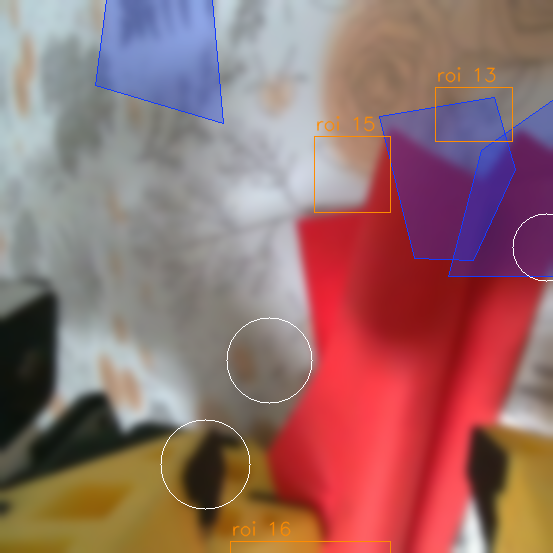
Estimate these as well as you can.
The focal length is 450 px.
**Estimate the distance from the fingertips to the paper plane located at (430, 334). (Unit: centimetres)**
approx 3.0 centimeters

